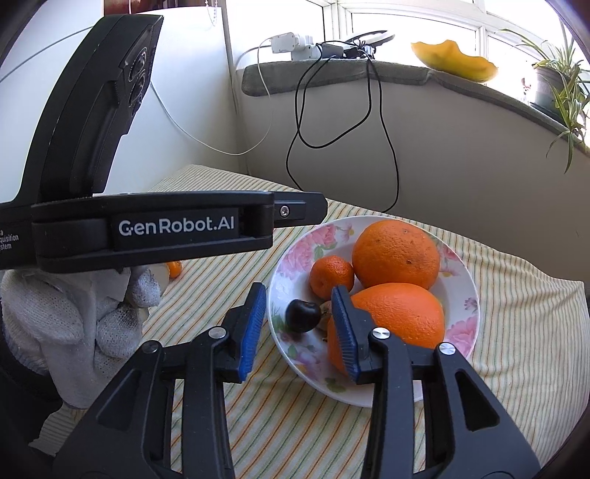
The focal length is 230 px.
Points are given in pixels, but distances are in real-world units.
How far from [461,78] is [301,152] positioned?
38.1cm

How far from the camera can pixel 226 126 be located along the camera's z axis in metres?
0.53

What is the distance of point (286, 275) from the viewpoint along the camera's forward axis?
185 mm

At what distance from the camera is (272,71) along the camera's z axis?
1.328ft

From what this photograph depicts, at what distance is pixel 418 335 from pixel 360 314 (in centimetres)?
4.1

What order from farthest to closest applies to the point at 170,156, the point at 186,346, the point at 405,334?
the point at 170,156
the point at 405,334
the point at 186,346

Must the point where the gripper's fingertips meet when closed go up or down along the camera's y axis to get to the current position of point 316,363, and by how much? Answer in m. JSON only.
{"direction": "down", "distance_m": 0.049}

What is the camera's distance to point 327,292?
6.75 inches

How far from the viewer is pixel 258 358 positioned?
0.520ft

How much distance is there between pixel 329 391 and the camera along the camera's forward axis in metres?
0.11

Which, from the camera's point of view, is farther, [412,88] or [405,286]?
[412,88]

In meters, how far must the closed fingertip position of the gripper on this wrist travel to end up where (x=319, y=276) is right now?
0.05

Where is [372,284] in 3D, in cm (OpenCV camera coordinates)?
(5.6, 3.8, 15.8)

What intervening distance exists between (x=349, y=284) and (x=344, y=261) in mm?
20

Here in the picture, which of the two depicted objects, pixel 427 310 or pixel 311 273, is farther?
pixel 311 273

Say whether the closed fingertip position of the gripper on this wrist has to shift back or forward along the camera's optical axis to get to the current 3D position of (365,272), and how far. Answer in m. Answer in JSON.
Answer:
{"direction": "forward", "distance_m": 0.034}

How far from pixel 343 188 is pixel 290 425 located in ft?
1.53

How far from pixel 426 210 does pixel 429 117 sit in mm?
195

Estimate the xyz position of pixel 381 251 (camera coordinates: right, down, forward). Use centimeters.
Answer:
(6.1, 1.3, 15.4)

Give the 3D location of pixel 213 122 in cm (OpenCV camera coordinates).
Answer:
(-20.3, -27.3, 48.5)

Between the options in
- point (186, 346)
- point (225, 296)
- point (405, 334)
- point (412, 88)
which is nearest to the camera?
point (186, 346)

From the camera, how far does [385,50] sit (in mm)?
512

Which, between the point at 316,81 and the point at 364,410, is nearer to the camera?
the point at 364,410

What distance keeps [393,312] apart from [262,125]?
20.58 inches

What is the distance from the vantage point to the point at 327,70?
34.7 cm

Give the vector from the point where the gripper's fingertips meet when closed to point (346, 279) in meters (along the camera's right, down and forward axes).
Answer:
(0.037, -0.001, 0.040)

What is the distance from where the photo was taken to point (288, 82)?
0.40 meters
